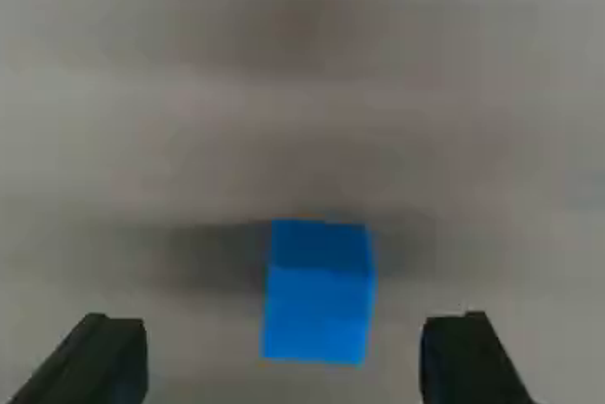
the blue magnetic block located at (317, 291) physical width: 3.5 centimeters
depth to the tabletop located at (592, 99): 23.1 centimeters
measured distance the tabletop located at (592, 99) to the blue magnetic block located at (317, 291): 11.9 centimeters
